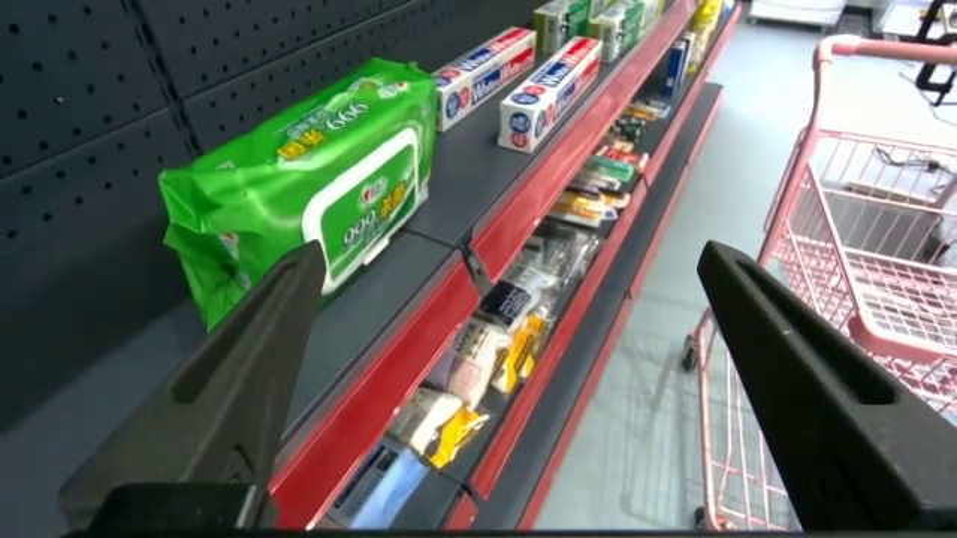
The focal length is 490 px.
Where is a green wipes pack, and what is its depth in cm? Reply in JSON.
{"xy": [320, 178], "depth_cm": 27.4}
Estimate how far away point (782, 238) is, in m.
0.883
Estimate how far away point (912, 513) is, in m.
0.063
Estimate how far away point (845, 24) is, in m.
3.327
